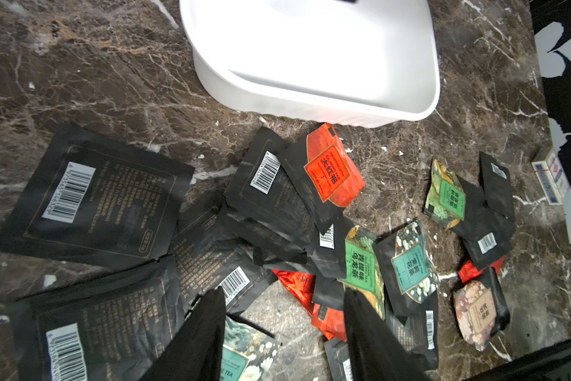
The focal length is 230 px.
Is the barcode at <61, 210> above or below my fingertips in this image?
Above
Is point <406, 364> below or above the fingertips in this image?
Below
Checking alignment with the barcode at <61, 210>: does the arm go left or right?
left
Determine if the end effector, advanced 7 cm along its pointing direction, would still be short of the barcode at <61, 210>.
No
